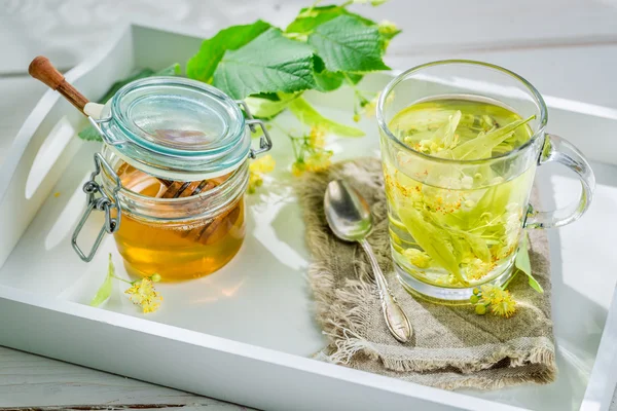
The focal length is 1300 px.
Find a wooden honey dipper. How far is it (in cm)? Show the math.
Location: (172, 187)
Edges: (32, 62), (221, 226)
Apparent span = √((221 − 32)² + (226 − 62)²) = 250 px
Actual span ≈ 14.5 cm
Distance from the camera = focal length × actual span ÷ apparent span = 1300 × 14.5 ÷ 250 = 75.4 cm
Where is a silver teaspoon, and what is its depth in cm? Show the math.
Location: (359, 229)
Edges: (332, 182), (406, 340)
Apparent span = √((406 − 332)² + (340 − 182)²) = 174 px
Actual span ≈ 10.3 cm
Distance from the camera = focal length × actual span ÷ apparent span = 1300 × 10.3 ÷ 174 = 77.0 cm
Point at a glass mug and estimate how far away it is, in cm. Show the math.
Location: (466, 192)
Edges: (458, 301), (472, 61)
Apparent span = √((472 − 458)² + (301 − 61)²) = 240 px
Actual span ≈ 13.0 cm
Distance from the camera = focal length × actual span ÷ apparent span = 1300 × 13.0 ÷ 240 = 70.4 cm
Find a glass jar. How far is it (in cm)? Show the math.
Location: (172, 176)
Edges: (164, 278), (178, 79)
Apparent span = √((178 − 164)² + (278 − 79)²) = 199 px
Actual span ≈ 11.1 cm
Distance from the camera = focal length × actual span ÷ apparent span = 1300 × 11.1 ÷ 199 = 72.5 cm
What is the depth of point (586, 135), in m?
0.81
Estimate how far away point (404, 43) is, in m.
0.95
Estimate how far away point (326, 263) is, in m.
0.76
